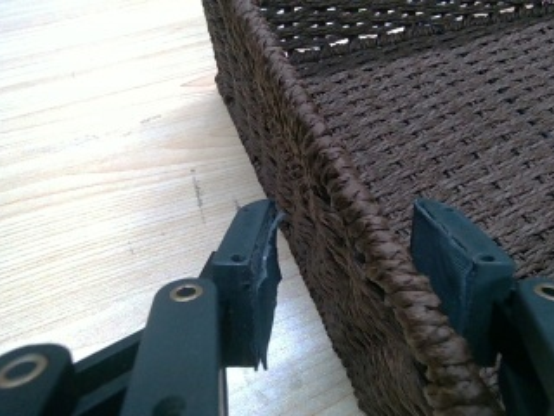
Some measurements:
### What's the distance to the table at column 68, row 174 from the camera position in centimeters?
approximately 24.8 cm

